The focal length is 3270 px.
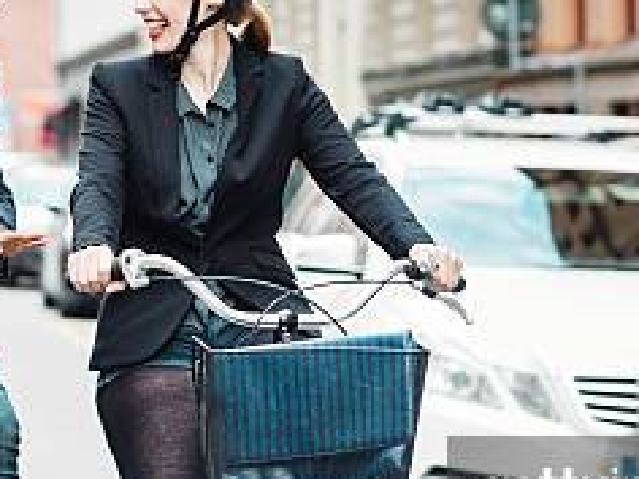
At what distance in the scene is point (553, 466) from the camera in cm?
1113

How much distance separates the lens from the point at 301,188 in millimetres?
14864

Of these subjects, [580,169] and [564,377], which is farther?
[580,169]

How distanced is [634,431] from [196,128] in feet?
16.7

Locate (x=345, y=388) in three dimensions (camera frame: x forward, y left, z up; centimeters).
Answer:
(538, -4, -25)

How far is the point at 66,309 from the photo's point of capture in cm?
3143

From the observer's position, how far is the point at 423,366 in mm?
5376

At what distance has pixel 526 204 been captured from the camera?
13054 millimetres

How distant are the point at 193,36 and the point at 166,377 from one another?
2.07ft

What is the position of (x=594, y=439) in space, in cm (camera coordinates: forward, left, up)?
(1105, -93, -68)

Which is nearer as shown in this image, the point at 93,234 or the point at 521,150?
the point at 93,234

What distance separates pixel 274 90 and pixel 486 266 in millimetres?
6292

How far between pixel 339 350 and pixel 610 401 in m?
5.84

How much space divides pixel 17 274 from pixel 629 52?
10.4 meters

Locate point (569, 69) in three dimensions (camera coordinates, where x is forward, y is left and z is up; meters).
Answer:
(34.27, -2.62, 1.78)

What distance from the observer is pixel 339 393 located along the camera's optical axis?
212 inches

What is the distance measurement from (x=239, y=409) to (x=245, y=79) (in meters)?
0.96

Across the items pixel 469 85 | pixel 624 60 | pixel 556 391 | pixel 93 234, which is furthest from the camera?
pixel 469 85

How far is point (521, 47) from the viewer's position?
3315 centimetres

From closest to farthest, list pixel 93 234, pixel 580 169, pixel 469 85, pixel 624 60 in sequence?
pixel 93 234 < pixel 580 169 < pixel 624 60 < pixel 469 85

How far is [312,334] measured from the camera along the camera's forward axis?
5.91 metres

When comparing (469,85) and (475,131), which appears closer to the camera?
(475,131)

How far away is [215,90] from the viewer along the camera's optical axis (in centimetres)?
618
